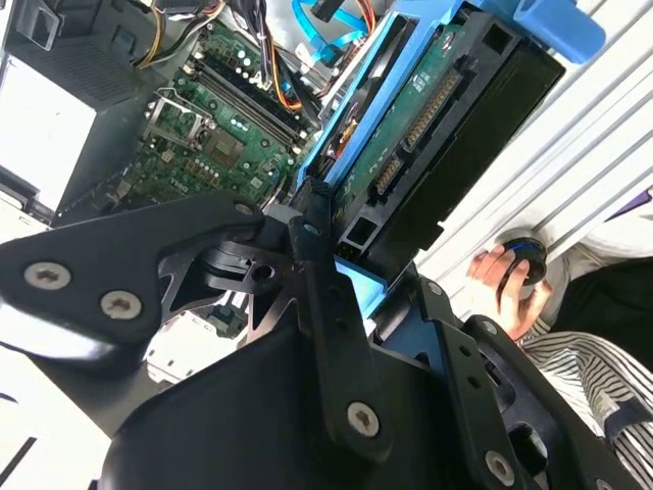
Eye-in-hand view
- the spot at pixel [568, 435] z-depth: 8.7cm
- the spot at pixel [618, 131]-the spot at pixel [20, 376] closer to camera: the spot at pixel [20, 376]
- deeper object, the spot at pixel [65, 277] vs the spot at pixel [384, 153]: the spot at pixel [384, 153]
